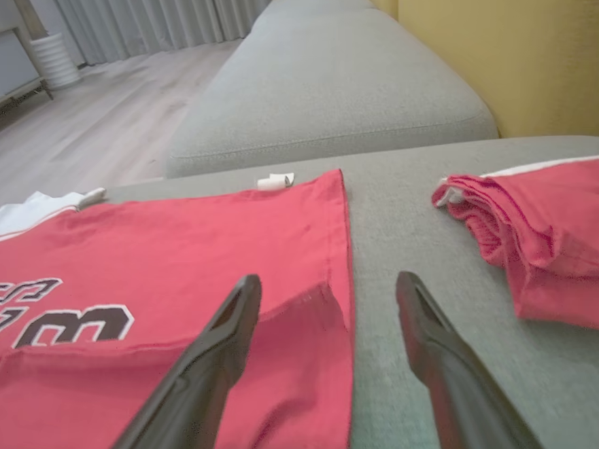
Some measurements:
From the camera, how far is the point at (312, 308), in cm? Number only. 15.9
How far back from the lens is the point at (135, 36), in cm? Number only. 342.1
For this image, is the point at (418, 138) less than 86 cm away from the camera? Yes
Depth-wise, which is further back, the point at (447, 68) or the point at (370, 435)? point at (447, 68)
